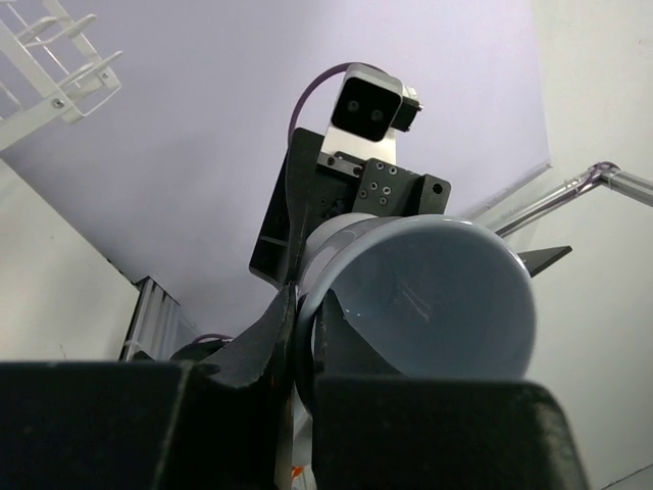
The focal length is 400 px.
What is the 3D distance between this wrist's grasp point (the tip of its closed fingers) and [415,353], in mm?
63

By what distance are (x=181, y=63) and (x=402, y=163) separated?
0.433 metres

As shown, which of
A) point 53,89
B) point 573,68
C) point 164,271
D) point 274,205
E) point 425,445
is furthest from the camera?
point 573,68

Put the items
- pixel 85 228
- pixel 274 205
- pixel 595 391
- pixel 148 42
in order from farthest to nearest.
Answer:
pixel 595 391 → pixel 85 228 → pixel 148 42 → pixel 274 205

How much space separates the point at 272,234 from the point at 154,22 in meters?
0.480

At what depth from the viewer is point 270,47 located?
618 mm

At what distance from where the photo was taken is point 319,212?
0.284 metres

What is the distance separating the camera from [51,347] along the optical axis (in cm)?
48.1

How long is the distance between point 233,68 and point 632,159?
38.93 inches

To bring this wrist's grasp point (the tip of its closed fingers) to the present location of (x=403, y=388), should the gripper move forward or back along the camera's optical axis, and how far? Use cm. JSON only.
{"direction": "back", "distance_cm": 11.6}

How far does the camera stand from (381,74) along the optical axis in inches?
10.90

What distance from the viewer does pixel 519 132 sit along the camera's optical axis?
0.834 meters

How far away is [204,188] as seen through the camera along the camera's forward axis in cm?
70.2

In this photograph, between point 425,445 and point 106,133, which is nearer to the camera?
point 425,445

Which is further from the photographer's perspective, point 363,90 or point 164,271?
point 164,271

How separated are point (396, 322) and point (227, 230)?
0.607 meters

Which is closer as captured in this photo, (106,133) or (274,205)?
(274,205)

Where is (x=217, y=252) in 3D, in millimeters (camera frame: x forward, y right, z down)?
(774, -208, 10)

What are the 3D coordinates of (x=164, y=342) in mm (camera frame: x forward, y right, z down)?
(703, -283, 168)

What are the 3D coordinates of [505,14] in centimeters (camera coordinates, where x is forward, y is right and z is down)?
(70.1, 32.0, -41.3)

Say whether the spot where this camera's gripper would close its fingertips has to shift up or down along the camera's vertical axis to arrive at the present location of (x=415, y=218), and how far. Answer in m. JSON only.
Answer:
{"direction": "up", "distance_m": 0.027}

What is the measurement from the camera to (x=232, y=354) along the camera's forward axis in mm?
83

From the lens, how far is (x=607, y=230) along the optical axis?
3.557ft

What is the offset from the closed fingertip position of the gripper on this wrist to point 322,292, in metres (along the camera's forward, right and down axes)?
(-0.029, 0.005, -0.004)

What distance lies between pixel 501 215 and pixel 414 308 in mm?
822

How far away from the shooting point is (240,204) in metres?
0.735

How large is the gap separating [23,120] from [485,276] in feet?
1.127
